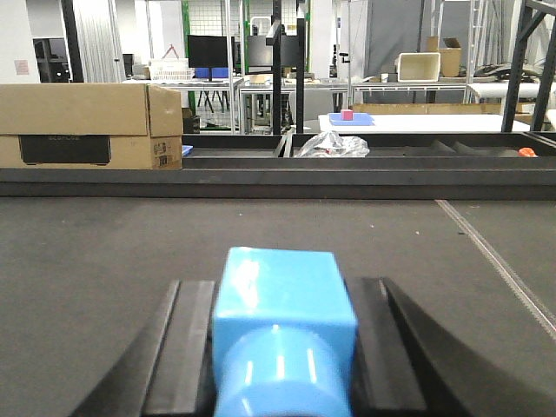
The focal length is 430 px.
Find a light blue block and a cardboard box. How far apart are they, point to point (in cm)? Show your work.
Light blue block: pixel (284, 321), depth ≈ 8.4 cm
Cardboard box: pixel (83, 126), depth ≈ 108.0 cm
Offset across the image ≈ 52.1 cm
Depth offset = 108.0 − 8.4 = 99.6 cm
Total distance = √(offset across the image² + depth offset²) = √(52.1² + 99.6²) = 112.4 cm
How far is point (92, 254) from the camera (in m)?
0.815
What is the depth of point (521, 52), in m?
1.830
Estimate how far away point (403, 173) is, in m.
1.033
